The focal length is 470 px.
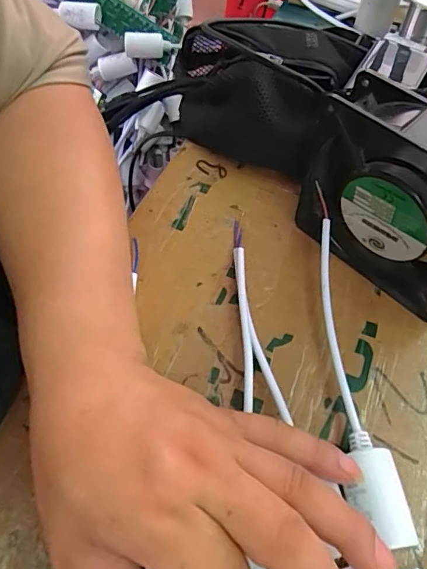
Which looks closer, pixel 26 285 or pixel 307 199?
pixel 26 285

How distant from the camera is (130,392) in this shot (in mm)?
225

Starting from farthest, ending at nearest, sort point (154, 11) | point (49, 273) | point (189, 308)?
point (154, 11)
point (189, 308)
point (49, 273)

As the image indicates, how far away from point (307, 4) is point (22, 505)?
53.0 cm

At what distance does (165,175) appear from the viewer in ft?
1.23

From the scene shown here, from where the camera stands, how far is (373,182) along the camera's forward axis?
261 millimetres

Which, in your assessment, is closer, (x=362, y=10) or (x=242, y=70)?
(x=242, y=70)

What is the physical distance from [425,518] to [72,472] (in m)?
0.18

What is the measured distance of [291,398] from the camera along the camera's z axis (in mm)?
282

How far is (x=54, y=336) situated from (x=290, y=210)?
0.20 meters

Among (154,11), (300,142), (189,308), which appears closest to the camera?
(189,308)

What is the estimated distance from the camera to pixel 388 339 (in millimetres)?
300

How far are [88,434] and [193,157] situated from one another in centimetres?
24.8

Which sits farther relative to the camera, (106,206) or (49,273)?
(106,206)

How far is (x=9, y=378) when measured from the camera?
280mm

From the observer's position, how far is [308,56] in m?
0.37

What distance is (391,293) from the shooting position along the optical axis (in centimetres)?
31.5

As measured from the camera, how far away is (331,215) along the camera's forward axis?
0.31m

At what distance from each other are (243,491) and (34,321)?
128 mm

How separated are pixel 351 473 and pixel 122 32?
0.54 meters

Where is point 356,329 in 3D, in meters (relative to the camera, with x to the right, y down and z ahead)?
(0.094, 0.029, 0.304)

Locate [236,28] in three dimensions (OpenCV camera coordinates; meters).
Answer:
(0.019, -0.221, 0.380)

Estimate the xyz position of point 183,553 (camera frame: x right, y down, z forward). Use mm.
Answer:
(-10, 95, 180)
